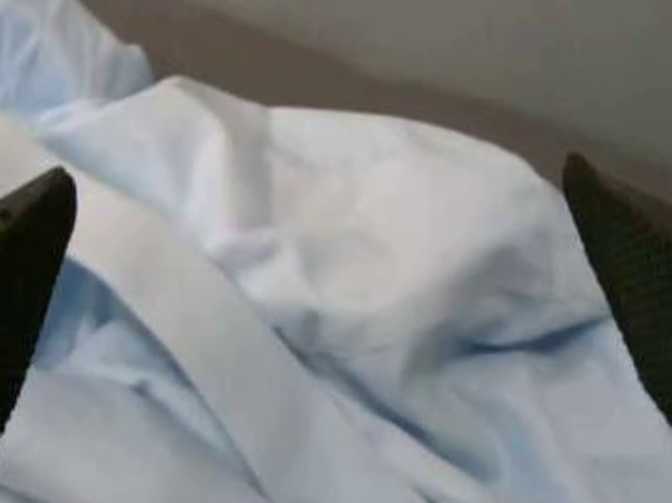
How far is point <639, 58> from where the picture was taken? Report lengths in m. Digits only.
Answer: 0.47
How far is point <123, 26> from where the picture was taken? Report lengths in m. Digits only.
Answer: 0.49
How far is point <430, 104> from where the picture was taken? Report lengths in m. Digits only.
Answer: 0.50
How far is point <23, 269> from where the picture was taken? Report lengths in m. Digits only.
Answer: 0.09
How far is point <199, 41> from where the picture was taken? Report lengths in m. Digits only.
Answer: 0.50
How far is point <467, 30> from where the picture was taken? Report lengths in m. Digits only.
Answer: 0.49
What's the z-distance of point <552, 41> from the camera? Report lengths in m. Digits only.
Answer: 0.48
